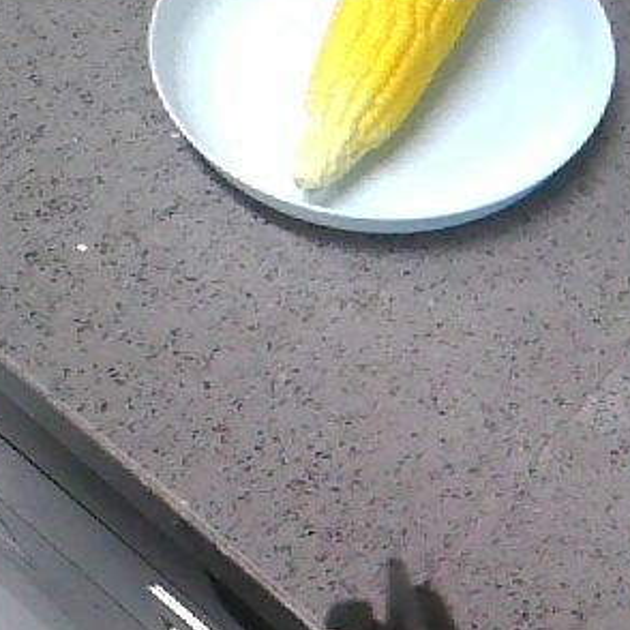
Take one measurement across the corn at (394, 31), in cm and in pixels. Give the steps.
Physical span ~ 4.6 cm
Endpoints: (339, 1), (444, 59)
Span in the image = sqrt((444 - 339)**2 + (59 - 1)**2) = 120 px
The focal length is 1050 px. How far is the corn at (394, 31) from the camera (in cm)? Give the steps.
Depth = focal length * physical span / span in the image = 1050 * 4.6 / 120 = 40.2 cm
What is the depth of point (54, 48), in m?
0.440
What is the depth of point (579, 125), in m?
0.412
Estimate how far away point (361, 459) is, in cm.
35.3
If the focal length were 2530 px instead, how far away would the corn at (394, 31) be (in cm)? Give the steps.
Depth = focal length * physical span / span in the image = 2530 * 4.6 / 120 = 97.0 cm
